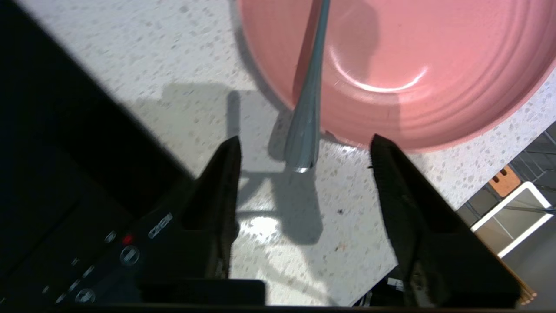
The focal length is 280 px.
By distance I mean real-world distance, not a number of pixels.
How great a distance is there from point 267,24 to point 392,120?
0.332ft

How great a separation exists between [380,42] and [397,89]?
0.033 metres

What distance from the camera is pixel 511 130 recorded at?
19.8cm

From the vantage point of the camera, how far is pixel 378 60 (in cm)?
18.5

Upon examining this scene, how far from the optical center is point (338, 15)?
0.183 m

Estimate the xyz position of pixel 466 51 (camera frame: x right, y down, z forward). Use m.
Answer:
(0.123, -0.070, 0.180)

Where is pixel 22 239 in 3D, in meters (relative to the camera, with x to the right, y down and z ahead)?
(-0.174, 0.055, 0.194)

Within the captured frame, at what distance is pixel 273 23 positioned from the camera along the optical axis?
0.595ft

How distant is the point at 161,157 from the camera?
19.5 cm

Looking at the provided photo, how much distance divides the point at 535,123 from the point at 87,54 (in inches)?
12.31

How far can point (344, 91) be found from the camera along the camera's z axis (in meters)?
0.185

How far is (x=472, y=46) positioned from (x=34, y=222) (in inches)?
12.40

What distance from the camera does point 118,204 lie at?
19.5cm

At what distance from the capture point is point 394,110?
0.184m

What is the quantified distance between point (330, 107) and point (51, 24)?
19.1 cm

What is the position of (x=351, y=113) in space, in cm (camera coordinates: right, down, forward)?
(4.9, -3.0, 18.2)

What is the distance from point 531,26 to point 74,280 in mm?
342

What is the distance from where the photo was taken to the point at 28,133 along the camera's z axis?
0.189 metres
